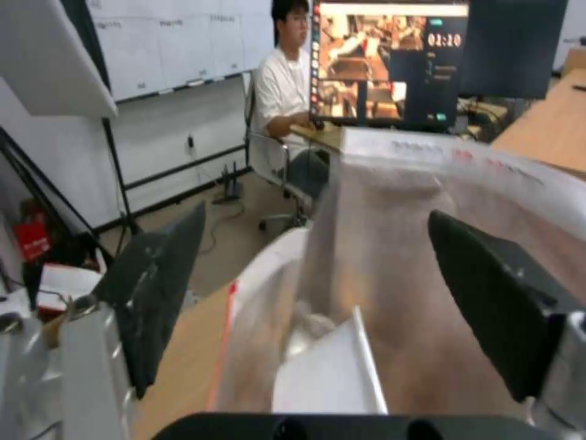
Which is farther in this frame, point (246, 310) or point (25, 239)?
point (25, 239)

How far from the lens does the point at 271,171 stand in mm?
2102

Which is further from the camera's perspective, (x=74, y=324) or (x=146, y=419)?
(x=146, y=419)

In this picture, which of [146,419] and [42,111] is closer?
[146,419]

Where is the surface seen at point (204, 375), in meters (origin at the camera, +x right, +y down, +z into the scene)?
(-0.159, 0.211, 0.537)

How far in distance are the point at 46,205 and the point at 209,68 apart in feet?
4.94

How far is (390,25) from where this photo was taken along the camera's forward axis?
1.23 m

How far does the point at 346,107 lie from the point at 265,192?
190.2 cm

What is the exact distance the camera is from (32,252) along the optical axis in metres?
2.04

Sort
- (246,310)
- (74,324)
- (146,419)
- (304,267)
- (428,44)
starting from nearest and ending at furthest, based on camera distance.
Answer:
(74,324) → (246,310) → (304,267) → (146,419) → (428,44)

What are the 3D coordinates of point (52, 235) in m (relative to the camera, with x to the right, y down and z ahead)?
(-1.741, 0.086, 2.140)

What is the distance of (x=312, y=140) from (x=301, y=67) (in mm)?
773

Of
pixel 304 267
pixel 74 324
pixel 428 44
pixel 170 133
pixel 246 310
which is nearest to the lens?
pixel 74 324

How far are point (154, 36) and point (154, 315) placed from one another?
8.992 feet

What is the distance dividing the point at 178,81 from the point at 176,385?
2.43 m

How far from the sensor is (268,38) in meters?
3.06

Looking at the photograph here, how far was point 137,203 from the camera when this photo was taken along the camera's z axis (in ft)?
8.86

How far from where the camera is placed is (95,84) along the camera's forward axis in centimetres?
122.0

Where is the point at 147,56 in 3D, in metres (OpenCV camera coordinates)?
(-1.148, -0.974, 2.354)

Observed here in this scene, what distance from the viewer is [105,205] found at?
2.53 meters

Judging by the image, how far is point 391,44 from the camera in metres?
1.25

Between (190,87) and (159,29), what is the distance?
406 mm

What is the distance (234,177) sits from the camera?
3.21 metres
